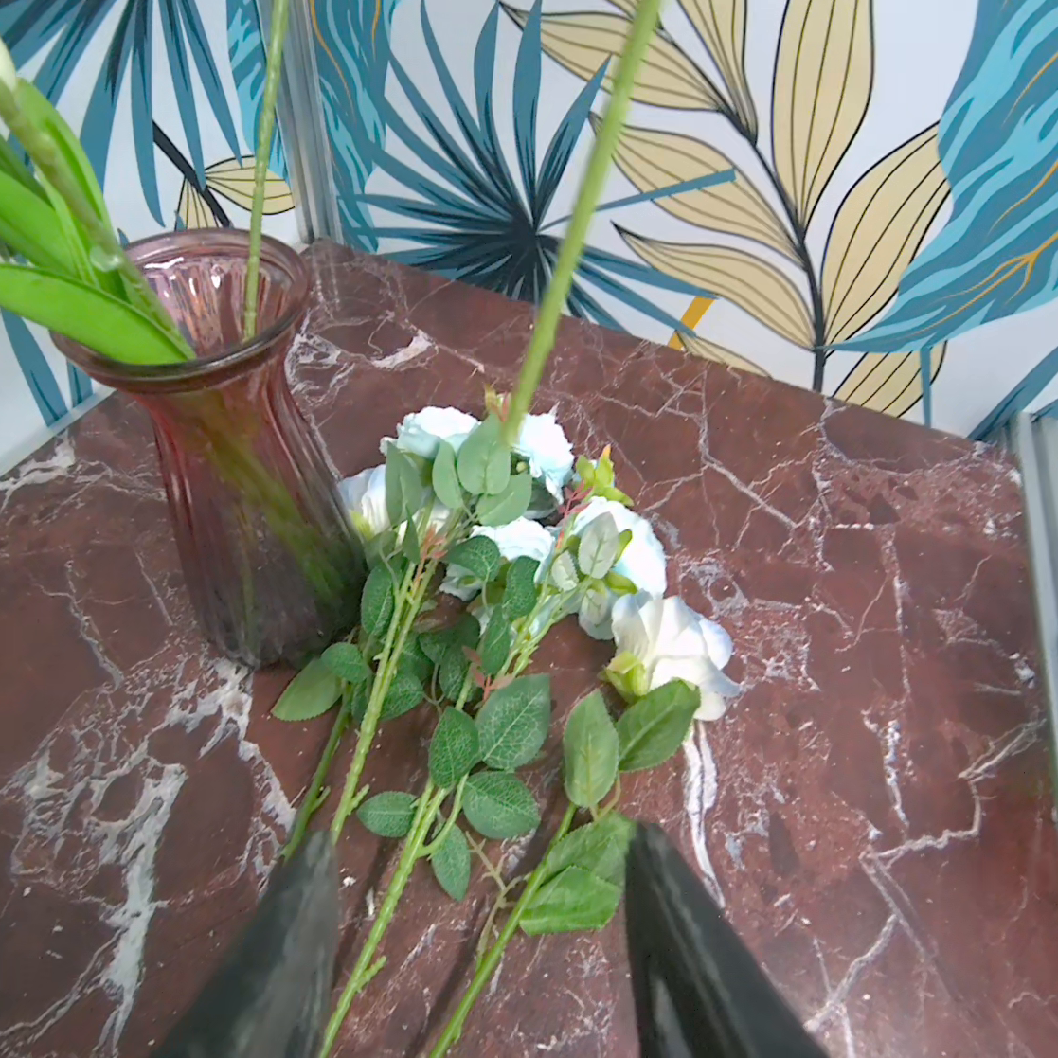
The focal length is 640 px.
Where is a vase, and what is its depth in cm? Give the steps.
Pixel: (270, 550)
Edges: (147, 239), (347, 628)
Size in the image = sqrt((347 - 147)^2 + (628 - 239)^2) = 437 px
Real size ≈ 21.7 cm
Distance from the camera = focal length * real size / size in the image = 640 * 21.7 / 437 = 31.8 cm
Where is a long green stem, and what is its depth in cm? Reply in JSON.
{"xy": [251, 306], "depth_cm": 29.0}
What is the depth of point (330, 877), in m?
0.087
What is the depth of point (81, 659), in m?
0.391
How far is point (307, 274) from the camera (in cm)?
27.4
